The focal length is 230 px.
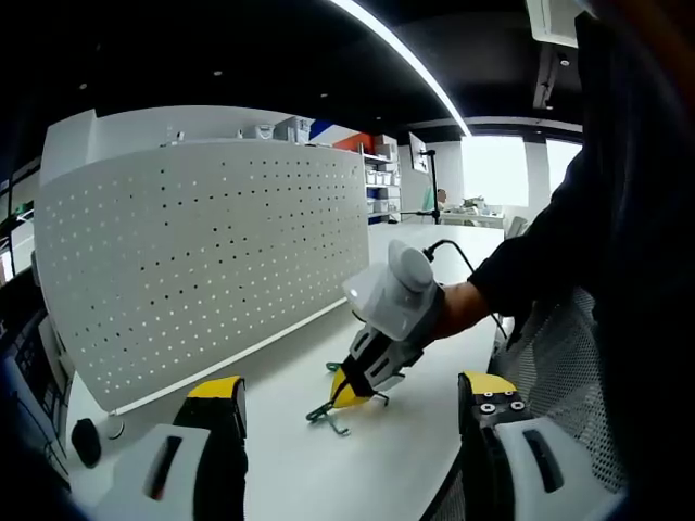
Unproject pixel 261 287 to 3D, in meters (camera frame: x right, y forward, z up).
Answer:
(-0.157, 0.387, -0.031)

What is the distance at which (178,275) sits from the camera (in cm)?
26.8

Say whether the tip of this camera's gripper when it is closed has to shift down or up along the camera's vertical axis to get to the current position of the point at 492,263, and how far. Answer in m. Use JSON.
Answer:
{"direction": "up", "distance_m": 0.059}

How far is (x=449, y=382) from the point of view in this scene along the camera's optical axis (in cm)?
27.9

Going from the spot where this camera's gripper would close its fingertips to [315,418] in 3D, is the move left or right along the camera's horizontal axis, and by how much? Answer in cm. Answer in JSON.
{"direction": "left", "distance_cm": 4.0}

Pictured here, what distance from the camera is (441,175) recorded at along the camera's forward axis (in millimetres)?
5215

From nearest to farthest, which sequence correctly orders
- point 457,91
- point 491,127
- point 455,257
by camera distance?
point 455,257, point 457,91, point 491,127

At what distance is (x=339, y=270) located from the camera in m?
0.546

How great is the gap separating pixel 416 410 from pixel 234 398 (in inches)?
9.64

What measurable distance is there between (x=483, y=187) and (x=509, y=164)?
0.927 metres

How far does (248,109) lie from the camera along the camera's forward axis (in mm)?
2389

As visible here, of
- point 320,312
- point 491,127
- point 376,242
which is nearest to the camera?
point 320,312

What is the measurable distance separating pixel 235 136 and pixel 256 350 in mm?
3057

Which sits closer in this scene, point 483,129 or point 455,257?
point 455,257

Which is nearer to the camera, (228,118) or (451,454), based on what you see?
(451,454)

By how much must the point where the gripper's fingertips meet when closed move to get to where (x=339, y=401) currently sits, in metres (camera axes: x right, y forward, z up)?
(-0.009, 0.108, -0.100)

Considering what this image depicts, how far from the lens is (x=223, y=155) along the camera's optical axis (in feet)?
0.947

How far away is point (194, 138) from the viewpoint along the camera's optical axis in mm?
1981

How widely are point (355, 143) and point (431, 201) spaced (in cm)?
301.5

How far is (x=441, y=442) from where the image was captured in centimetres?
18.9

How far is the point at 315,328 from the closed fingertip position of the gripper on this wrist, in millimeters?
352

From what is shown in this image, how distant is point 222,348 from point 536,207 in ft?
19.275

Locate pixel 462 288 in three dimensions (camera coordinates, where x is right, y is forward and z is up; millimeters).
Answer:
(132, 246, -22)

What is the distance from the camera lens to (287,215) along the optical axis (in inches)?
16.08

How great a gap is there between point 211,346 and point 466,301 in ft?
1.261

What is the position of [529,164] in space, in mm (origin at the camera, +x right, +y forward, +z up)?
(4139, 3648, 2424)

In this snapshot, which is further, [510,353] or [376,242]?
[376,242]
